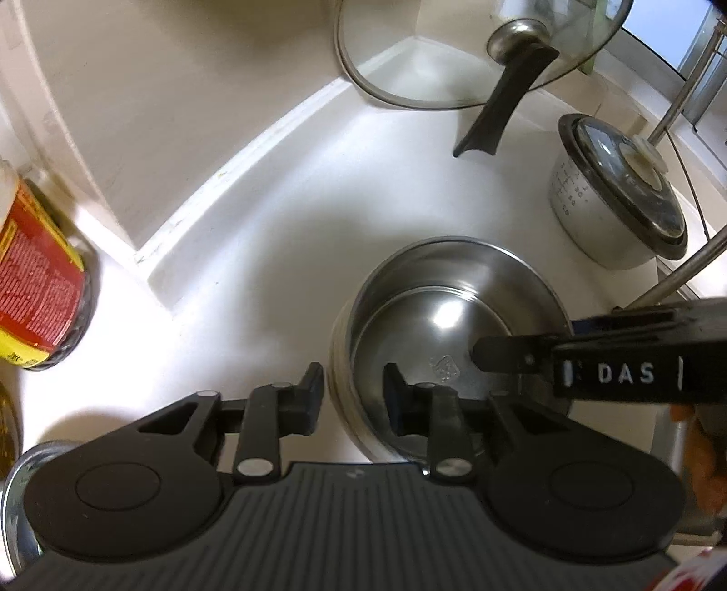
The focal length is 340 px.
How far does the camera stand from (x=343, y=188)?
297mm

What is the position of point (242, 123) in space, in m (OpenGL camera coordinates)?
(-0.081, 0.111, -0.209)

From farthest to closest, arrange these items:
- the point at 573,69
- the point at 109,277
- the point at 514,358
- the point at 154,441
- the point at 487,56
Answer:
1. the point at 487,56
2. the point at 573,69
3. the point at 109,277
4. the point at 514,358
5. the point at 154,441

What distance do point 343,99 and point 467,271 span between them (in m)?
0.226

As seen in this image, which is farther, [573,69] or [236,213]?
[573,69]

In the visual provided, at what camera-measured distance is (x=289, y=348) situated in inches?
8.60

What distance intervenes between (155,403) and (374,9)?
1.329 ft

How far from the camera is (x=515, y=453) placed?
0.059 metres

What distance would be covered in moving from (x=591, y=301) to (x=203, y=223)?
0.346m

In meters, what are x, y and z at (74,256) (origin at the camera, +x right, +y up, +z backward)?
(-0.216, 0.019, -0.188)

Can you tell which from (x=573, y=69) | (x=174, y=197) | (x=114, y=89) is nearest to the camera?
(x=114, y=89)

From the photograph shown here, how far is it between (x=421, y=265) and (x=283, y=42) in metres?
0.182

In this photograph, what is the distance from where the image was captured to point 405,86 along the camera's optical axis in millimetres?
404

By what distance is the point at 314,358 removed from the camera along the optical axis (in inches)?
8.55

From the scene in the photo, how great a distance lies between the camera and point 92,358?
0.188 metres

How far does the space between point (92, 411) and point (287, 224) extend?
0.215 meters

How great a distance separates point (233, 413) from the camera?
0.288 feet

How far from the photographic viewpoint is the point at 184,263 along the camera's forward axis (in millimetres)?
206

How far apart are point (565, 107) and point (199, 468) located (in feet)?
1.825

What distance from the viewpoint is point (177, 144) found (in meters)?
0.163

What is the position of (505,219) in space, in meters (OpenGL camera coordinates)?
(0.145, 0.061, -0.310)

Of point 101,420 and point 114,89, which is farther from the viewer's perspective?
point 101,420

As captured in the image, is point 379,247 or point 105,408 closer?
point 105,408
